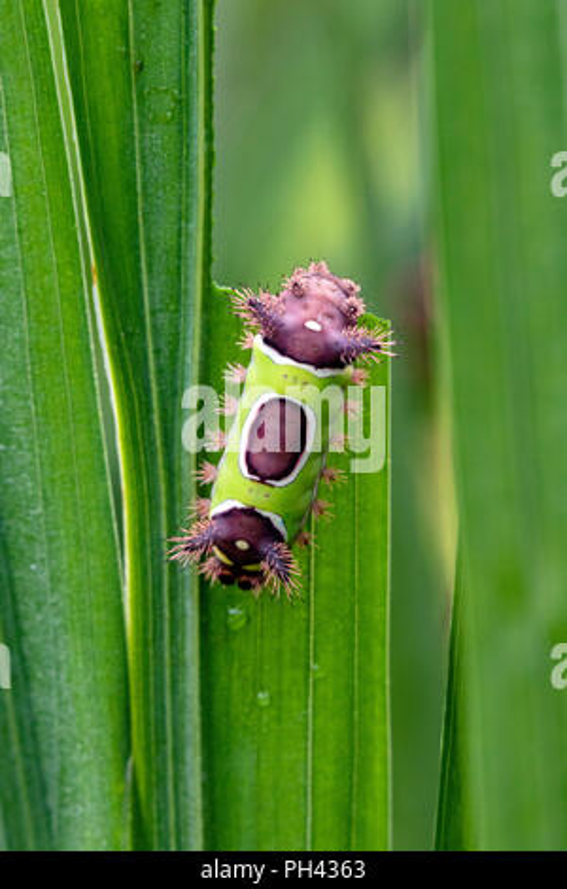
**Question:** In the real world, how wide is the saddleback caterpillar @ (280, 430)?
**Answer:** I'd say 0.7 centimeters.

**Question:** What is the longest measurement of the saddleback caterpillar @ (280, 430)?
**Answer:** Best guess, 2.1 centimeters.

